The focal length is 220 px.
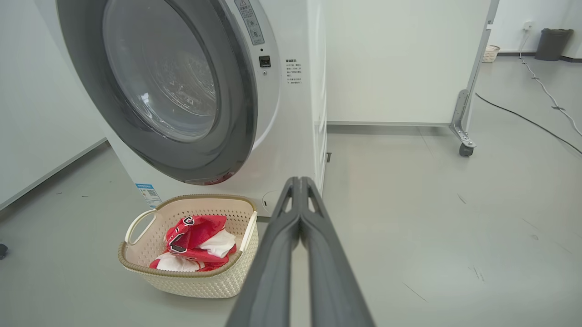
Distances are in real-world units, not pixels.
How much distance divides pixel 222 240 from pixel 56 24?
1.955ft

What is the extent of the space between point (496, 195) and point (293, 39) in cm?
78.6

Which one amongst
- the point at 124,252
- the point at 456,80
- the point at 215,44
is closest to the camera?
the point at 215,44

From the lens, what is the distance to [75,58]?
448 millimetres

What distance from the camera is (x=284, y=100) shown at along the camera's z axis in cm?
44.6

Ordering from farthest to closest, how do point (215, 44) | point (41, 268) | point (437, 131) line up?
point (437, 131) > point (41, 268) > point (215, 44)

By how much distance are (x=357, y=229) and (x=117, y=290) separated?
64.1 cm

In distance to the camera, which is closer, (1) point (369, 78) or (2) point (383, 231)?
(2) point (383, 231)

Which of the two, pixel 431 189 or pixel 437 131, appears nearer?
pixel 431 189

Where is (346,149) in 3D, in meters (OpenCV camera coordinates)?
(0.256, -0.056, 1.012)

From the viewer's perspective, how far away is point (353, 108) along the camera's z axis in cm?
103.6

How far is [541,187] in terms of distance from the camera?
69.4cm

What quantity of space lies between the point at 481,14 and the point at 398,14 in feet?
0.879

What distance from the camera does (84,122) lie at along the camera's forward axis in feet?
3.623

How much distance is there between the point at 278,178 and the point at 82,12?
51.6 centimetres

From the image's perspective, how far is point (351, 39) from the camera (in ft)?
2.837

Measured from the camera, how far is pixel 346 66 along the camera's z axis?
93.2 centimetres

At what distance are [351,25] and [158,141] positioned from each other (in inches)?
30.67

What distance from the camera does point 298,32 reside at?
373 millimetres

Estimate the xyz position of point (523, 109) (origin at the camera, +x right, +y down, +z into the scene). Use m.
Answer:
(1.299, -0.292, 1.190)

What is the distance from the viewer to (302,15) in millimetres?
358

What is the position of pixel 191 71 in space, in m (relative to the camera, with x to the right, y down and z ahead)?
(-0.217, -0.201, 0.496)

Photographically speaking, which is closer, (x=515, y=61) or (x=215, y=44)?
(x=215, y=44)
